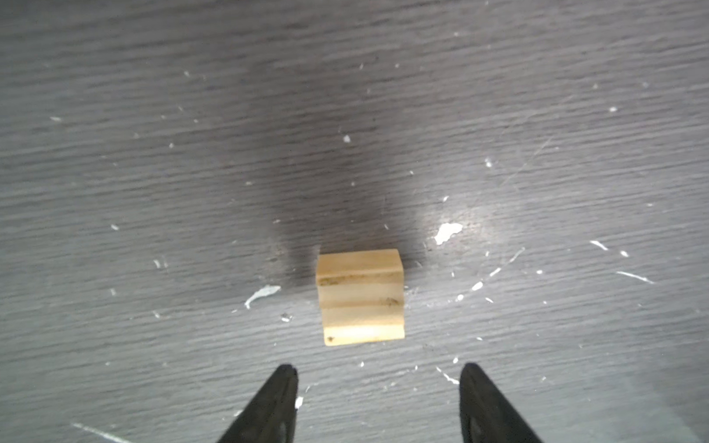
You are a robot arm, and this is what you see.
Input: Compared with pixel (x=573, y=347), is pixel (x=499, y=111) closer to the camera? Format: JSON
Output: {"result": true}
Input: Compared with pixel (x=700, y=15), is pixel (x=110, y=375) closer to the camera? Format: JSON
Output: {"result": false}
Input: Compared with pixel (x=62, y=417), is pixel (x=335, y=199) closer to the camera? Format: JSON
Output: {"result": true}
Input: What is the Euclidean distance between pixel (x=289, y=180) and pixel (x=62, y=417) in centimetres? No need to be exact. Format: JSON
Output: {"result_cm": 15}
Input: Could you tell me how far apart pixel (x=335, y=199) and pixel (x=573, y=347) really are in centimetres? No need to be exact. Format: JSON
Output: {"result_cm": 13}
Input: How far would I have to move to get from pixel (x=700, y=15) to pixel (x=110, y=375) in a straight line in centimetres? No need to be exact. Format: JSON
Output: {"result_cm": 25}
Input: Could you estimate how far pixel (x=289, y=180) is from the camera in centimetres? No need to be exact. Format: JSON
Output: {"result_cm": 10}
